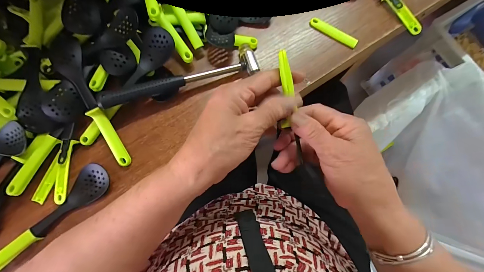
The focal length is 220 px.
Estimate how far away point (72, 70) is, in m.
0.262
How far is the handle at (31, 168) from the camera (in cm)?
26.7
